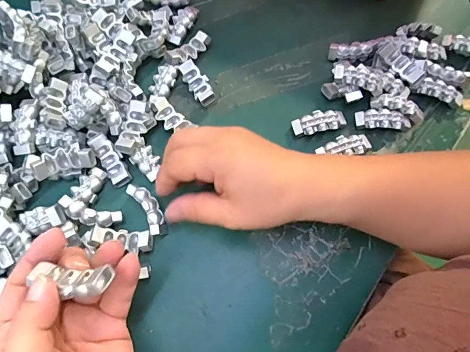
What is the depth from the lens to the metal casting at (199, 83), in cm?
36.4
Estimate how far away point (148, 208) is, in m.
0.304
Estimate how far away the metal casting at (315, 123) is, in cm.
34.9
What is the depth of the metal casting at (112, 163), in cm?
32.9
